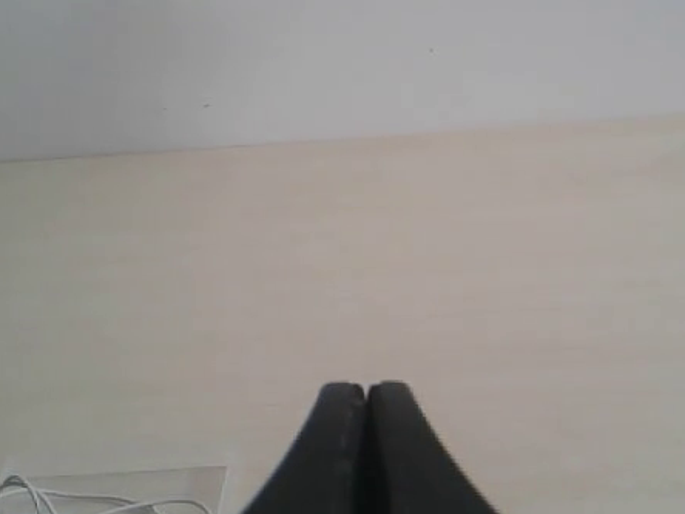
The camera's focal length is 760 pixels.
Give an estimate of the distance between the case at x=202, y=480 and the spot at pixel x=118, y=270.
21.8 centimetres
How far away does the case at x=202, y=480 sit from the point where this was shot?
36.6 centimetres
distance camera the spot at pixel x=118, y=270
53.9 centimetres
